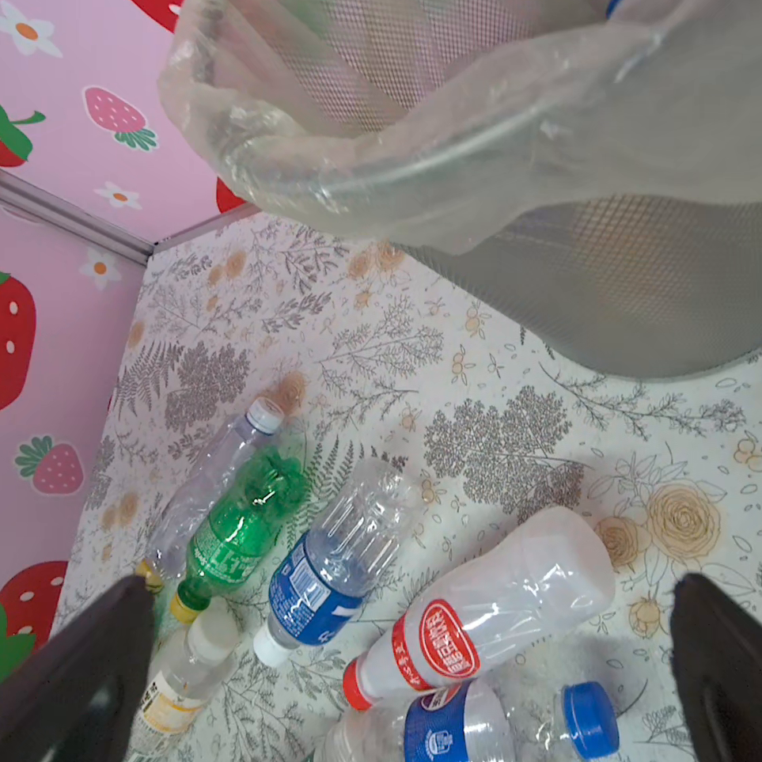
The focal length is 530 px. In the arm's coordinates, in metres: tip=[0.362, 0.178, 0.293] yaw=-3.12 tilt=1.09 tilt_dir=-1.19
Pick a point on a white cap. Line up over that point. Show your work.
White cap: pixel (265, 418)
Where the gripper would land: (692, 615)
Error right in the image ≈ -0.326 m
Error up in the image ≈ 0.158 m
Image right, in the arm's axes = (cos(yaw), sin(yaw)) = (cos(-3.12), sin(-3.12)) = (-1.000, -0.022)
Image up, in the arm's axes = (-sin(yaw), cos(yaw)) = (0.022, -1.000)
Move = error right * image right + error up * image up = -0.326 * (-1.000, -0.022) + 0.158 * (0.022, -1.000) = (0.329, -0.151) m
Target = tip + move = (0.362, 0.178) + (0.329, -0.151) = (0.691, 0.027) m
Distance to move = sqrt(0.329^2 + (-0.151)^2) = 0.362 m
Already lined up (within 0.02 m)? 0.362 >= 0.02, so no
